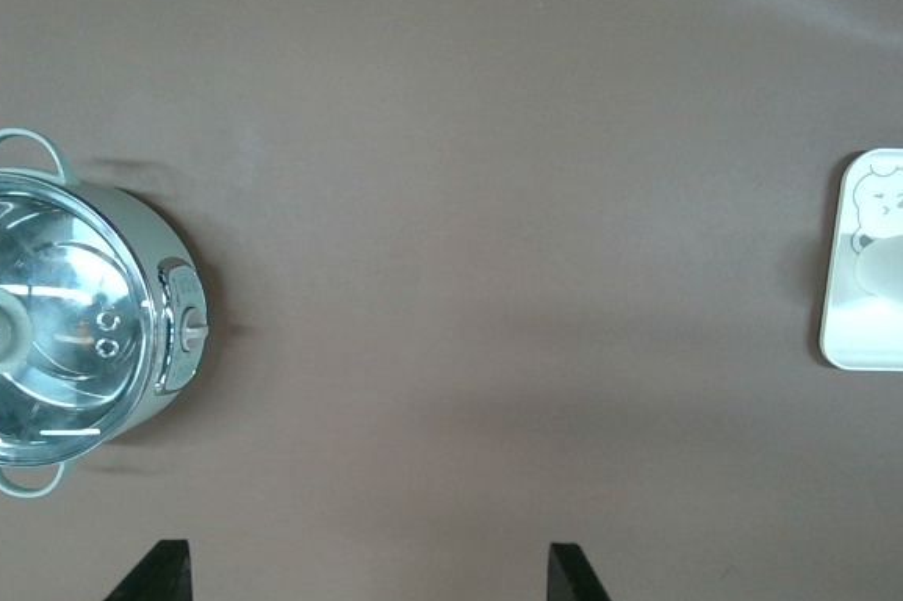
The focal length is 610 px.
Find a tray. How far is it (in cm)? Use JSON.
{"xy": [841, 331], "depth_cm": 62.1}
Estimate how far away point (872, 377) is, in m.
0.636
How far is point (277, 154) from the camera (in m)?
0.599
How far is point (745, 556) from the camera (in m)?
0.665
